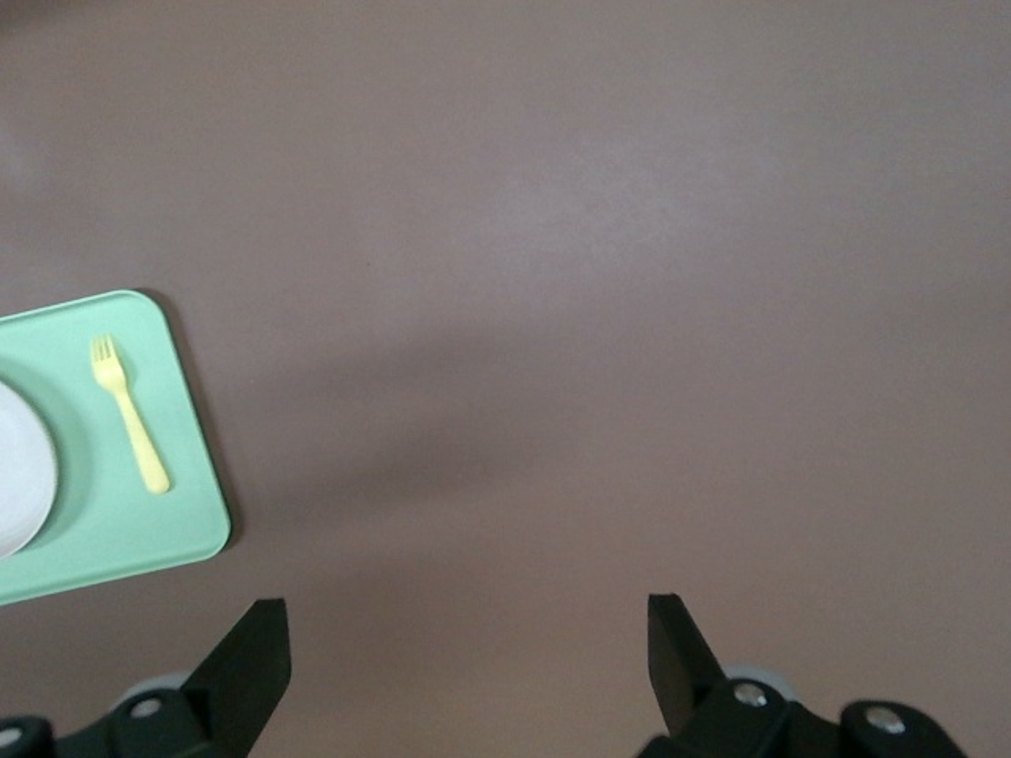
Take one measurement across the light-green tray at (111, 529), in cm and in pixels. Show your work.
True span: about 27.1 cm
Edges: (57, 305), (118, 577)
Apparent span = sqrt((118 - 57)^2 + (577 - 305)^2) = 279 px
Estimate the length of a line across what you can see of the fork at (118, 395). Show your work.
True span: about 15.7 cm
Edges: (95, 337), (157, 493)
Apparent span = sqrt((157 - 95)^2 + (493 - 337)^2) = 168 px
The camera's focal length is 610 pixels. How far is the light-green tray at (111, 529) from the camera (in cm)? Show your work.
Distance from the camera = focal length * true span / apparent span = 610 * 27.1 / 279 = 59.3 cm
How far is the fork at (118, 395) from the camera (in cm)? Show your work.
Distance from the camera = focal length * true span / apparent span = 610 * 15.7 / 168 = 57.0 cm
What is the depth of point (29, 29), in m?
0.521
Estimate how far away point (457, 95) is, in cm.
53.1
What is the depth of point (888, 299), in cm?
56.2
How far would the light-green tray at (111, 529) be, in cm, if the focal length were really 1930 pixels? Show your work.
Distance from the camera = focal length * true span / apparent span = 1930 * 27.1 / 279 = 187.5 cm
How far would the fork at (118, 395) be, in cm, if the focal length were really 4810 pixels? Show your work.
Distance from the camera = focal length * true span / apparent span = 4810 * 15.7 / 168 = 449.5 cm
